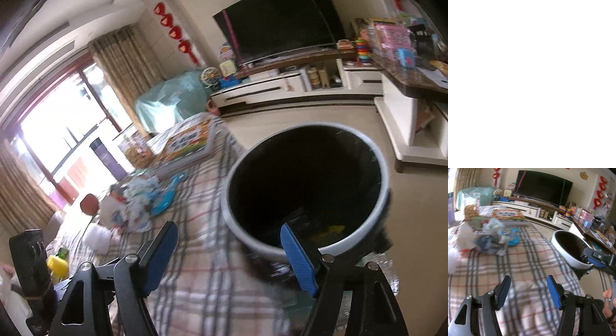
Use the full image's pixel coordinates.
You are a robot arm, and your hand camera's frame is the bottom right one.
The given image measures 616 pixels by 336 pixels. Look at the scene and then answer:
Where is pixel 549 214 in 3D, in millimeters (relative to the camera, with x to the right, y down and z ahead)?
(412, -854, 1649)

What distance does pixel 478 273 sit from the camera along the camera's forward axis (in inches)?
5.55

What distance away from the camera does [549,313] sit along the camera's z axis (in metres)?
0.118

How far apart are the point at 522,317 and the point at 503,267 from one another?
0.116m

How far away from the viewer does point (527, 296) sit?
0.444 ft

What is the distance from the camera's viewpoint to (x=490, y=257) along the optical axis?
0.580 feet

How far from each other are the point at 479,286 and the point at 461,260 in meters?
0.090

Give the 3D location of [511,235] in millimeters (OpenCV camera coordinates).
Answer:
(-61, -51, 230)

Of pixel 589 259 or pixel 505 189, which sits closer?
pixel 589 259

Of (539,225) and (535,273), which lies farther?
(539,225)

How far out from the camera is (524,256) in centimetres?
20.7

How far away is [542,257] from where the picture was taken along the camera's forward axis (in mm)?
218

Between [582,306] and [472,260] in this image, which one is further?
[472,260]

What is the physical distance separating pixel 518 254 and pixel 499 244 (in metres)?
0.062

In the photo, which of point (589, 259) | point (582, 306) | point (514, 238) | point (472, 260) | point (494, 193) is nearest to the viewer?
point (582, 306)

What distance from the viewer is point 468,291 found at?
10.8 cm

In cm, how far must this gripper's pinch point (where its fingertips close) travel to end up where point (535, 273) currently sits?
5.6

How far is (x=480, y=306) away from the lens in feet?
0.177

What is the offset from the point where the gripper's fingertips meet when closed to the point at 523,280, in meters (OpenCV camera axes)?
(-0.013, 0.017, 0.031)

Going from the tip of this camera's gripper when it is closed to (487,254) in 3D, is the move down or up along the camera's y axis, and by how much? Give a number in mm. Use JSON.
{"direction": "up", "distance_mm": 36}

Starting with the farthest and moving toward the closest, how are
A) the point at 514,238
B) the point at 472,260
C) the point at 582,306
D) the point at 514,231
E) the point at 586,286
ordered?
the point at 586,286 > the point at 514,231 > the point at 514,238 > the point at 472,260 > the point at 582,306

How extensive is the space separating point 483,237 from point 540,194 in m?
1.778

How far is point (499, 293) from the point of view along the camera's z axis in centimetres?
6.9

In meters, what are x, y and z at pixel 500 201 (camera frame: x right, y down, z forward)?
(-0.734, -1.225, 1.521)

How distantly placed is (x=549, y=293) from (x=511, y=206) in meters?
1.832

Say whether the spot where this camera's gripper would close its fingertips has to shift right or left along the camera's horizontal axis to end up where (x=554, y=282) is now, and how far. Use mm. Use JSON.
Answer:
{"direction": "right", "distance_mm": 34}

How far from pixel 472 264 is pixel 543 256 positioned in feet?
0.621
